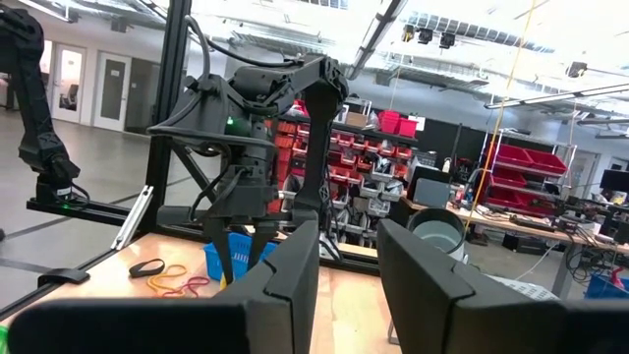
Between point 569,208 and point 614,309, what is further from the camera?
point 569,208

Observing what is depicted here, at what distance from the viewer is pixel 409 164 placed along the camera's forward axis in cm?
237.2

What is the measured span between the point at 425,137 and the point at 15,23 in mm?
4716

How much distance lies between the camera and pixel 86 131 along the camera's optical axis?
17.410 feet

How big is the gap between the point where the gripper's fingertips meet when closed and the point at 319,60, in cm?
50.1

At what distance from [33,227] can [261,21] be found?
3.497 m

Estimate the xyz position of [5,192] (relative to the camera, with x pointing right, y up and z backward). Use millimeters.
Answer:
(-2658, -117, -2686)

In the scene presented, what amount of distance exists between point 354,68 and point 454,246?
4463mm

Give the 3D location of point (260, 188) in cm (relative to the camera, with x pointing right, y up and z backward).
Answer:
(-6.3, -1.1, -36.4)

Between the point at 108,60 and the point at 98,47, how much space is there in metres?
0.220

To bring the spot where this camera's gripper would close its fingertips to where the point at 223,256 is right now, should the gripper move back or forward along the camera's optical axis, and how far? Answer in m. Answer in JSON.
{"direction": "forward", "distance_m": 0.262}

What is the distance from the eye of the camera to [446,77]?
4666mm

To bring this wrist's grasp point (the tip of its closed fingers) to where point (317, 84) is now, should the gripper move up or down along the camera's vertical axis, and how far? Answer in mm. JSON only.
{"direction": "up", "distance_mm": 200}

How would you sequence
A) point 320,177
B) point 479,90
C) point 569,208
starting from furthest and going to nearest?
point 479,90 > point 569,208 > point 320,177

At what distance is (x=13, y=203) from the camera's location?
254.0 centimetres

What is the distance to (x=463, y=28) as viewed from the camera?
3.677 metres

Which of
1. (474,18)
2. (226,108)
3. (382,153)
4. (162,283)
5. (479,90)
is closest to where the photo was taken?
(226,108)

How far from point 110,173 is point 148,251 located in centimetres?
375.9

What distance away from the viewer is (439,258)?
75 mm

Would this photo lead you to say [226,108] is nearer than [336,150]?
Yes

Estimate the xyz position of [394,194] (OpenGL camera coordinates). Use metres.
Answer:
(0.566, -0.113, -2.290)

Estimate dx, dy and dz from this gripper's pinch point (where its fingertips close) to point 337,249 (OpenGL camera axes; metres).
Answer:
(0.041, -0.152, -0.659)

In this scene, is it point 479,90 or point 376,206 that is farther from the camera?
point 479,90

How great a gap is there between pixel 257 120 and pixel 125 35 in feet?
18.236

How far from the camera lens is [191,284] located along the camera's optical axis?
548mm

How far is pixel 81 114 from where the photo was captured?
15.858 ft

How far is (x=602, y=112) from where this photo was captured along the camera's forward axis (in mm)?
4585
